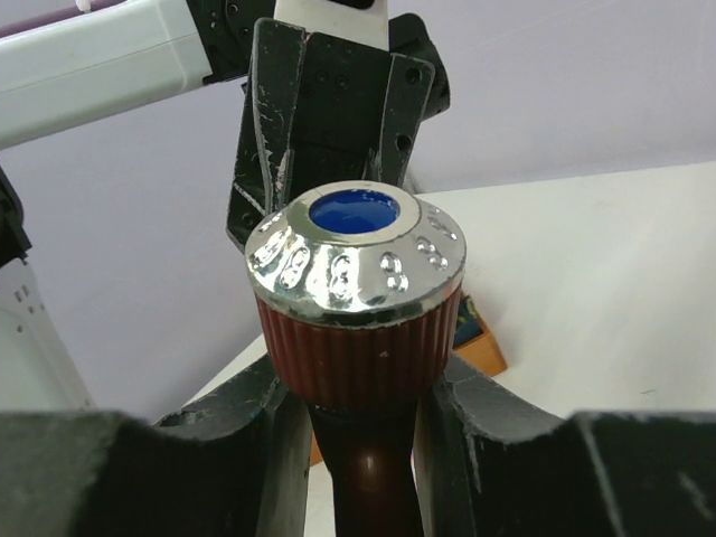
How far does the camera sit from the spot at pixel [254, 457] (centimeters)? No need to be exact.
About 7 centimeters from the camera.

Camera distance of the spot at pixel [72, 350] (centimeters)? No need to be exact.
Looks like 69 centimeters.

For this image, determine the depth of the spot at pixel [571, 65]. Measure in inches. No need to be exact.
Somewhere near 27 inches.

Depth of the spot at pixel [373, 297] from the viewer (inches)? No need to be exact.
It's roughly 3 inches from the lens.

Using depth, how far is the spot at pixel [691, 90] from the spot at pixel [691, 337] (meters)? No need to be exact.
Close to 0.37 meters.

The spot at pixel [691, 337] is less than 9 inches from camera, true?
no

